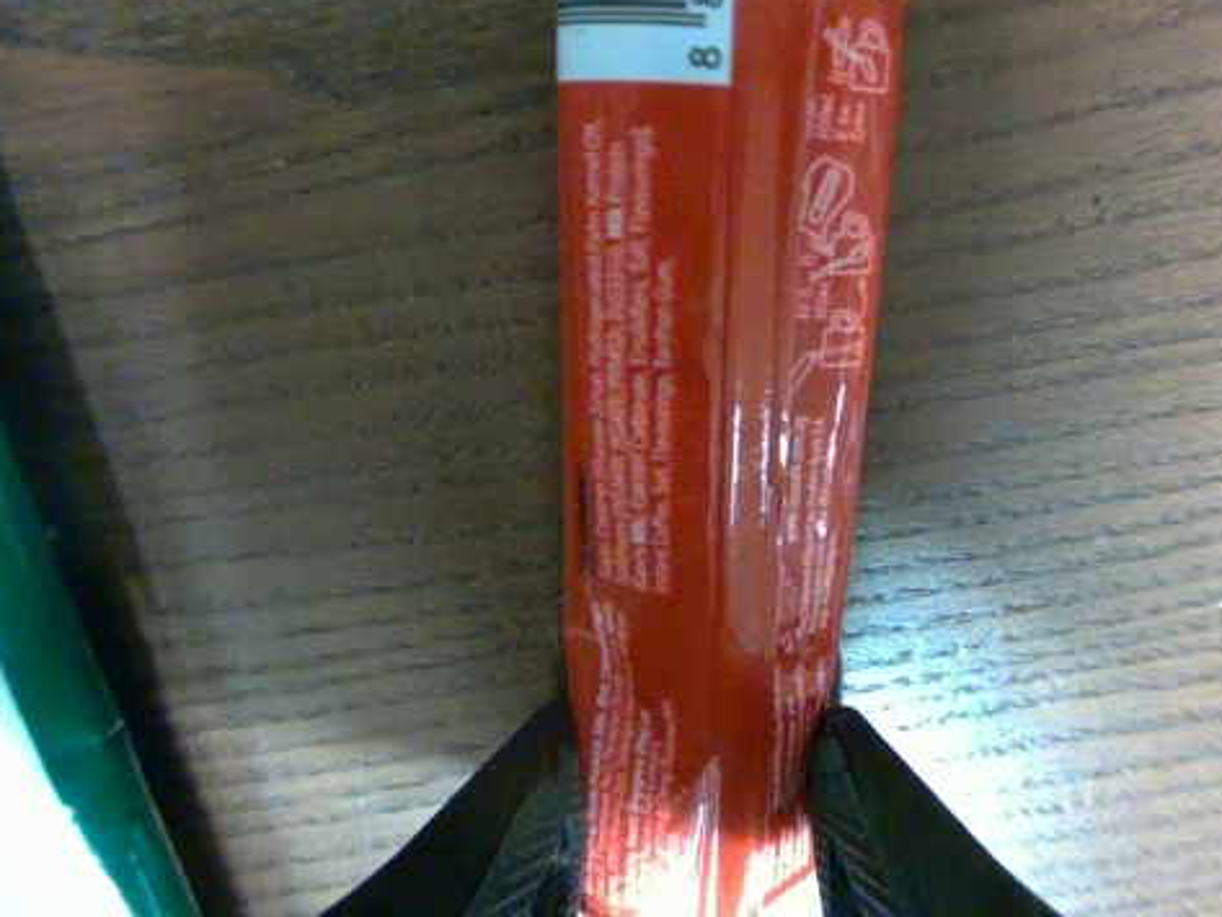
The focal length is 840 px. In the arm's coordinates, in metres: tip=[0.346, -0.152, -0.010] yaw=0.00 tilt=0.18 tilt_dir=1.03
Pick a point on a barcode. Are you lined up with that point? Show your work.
Barcode: at (639, 34)
Spot straight below the gripper: (680, 750)
Error right in the image ≈ -0.005 m
Error up in the image ≈ 0.071 m
Image right, in the arm's axes = (cos(yaw), sin(yaw)) = (cos(0.00), sin(0.00)) = (1.000, 0.000)
Image up, in the arm's axes = (-sin(yaw), cos(yaw)) = (0.000, 1.000)
Move = error right × image right + error up × image up = -0.005 × (1.000, 0.000) + 0.071 × (0.000, 1.000) = (-0.005, 0.071) m
New position = tip + move = (0.346, -0.152) + (-0.005, 0.071) = (0.341, -0.081) m
Distance to move = √((-0.005)² + 0.071²) = 0.071 m
Lined up (within 0.02 m)? 0.071 ≥ 0.02, so no
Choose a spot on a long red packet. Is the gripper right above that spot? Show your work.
Long red packet: at (729, 81)
Spot straight below the gripper: (680, 750)
Error right in the image ≈ 0.002 m
Error up in the image ≈ 0.068 m
Image right, in the arm's axes = (cos(yaw), sin(yaw)) = (cos(0.00), sin(0.00)) = (1.000, 0.000)
Image up, in the arm's axes = (-sin(yaw), cos(yaw)) = (0.000, 1.000)
Move = error right × image right + error up × image up = 0.002 × (1.000, 0.000) + 0.068 × (0.000, 1.000) = (0.002, 0.068) m
New position = tip + move = (0.346, -0.152) + (0.002, 0.068) = (0.348, -0.084) m
Distance to move = √(0.002² + 0.068²) = 0.068 m
Lined up (within 0.02 m)? 0.068 ≥ 0.02, so no
